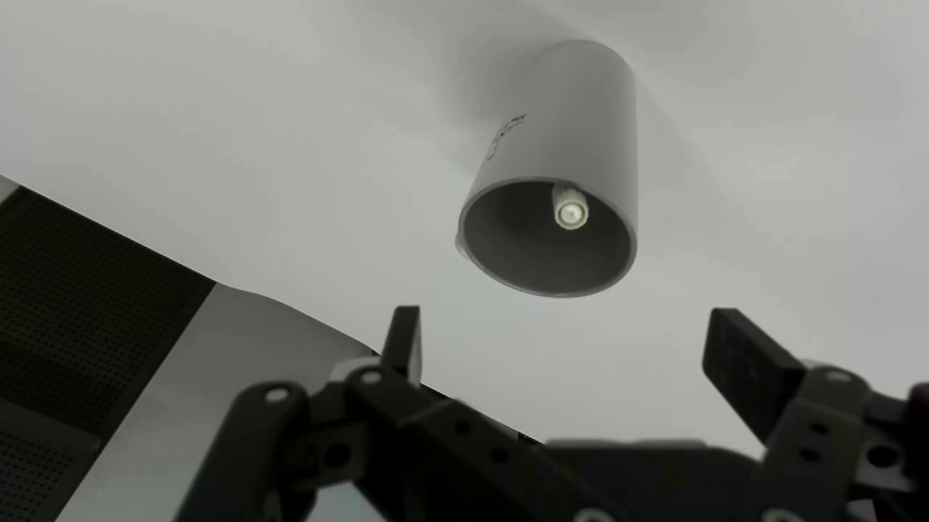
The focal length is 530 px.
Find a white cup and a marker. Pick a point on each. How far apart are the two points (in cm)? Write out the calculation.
White cup: at (580, 130), depth ≈ 24.2 cm
Marker: at (570, 211), depth ≈ 21.4 cm
Offset in the image plane ≈ 4.1 cm
Depth offset = 24.2 - 21.4 = 2.8 cm
Straight-line distance = sqrt(offset in the image plane^2 + depth offset^2) = sqrt(4.1^2 + 2.8^2) = 5.0 cm
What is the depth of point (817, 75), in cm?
28.7
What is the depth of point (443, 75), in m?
0.343
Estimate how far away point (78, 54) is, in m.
0.408
